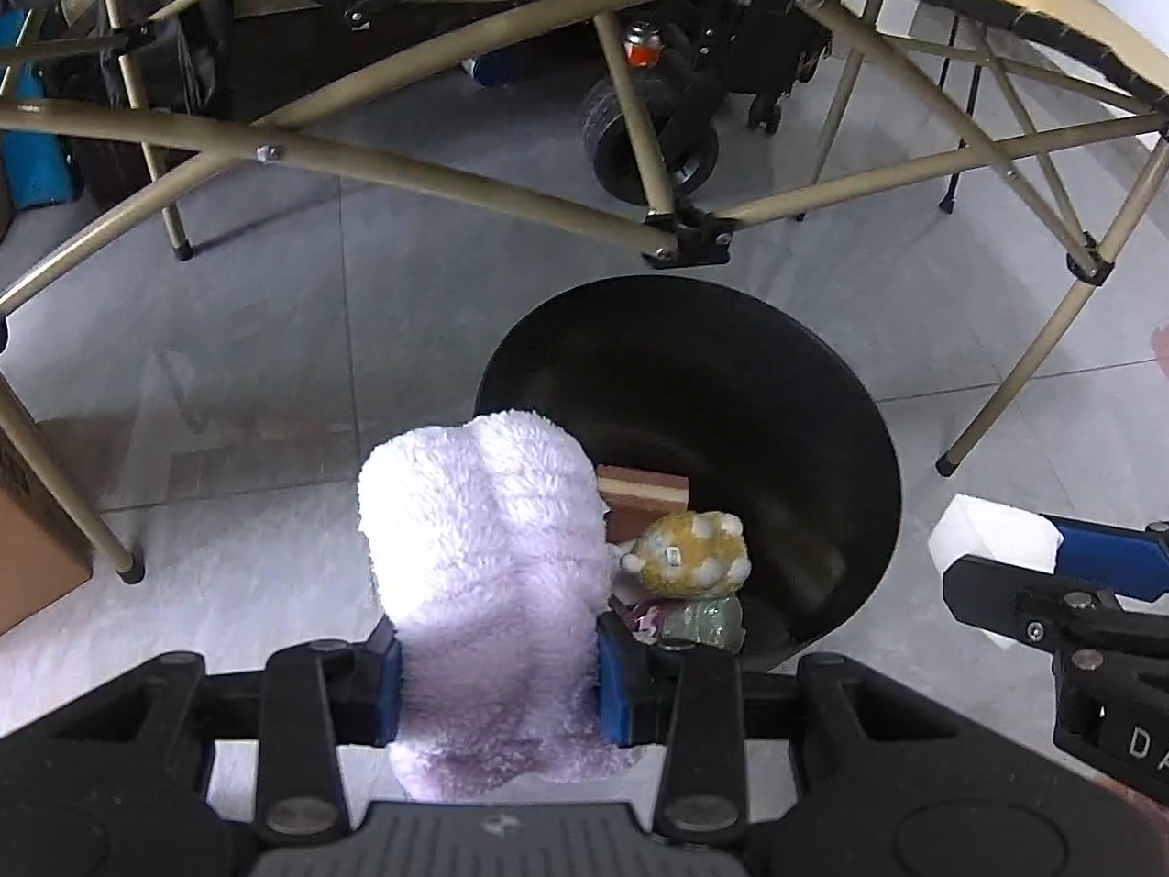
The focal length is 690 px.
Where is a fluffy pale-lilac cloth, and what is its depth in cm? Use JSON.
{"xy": [480, 519], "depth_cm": 13.8}
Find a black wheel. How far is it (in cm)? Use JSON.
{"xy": [608, 146], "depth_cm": 77.0}
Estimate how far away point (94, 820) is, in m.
0.051
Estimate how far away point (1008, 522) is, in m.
0.153
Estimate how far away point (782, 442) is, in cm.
41.0
